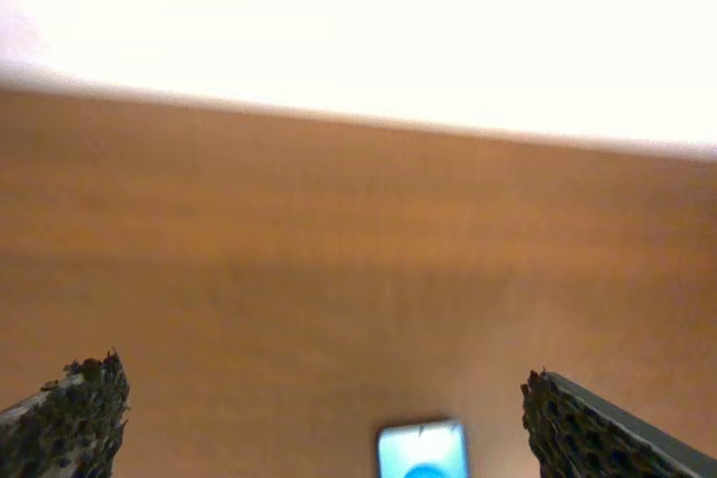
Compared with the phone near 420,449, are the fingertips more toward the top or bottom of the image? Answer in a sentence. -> The fingertips are nearer the top of the image than the phone near 420,449.
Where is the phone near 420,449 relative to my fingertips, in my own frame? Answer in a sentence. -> Measured from the fingertips in the gripper frame, the phone near 420,449 lies 6.5 cm to the right, 21.3 cm down and 15.1 cm forward.
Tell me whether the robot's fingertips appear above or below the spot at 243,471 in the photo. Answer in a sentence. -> The robot's fingertips appear above the spot at 243,471 in the photo.
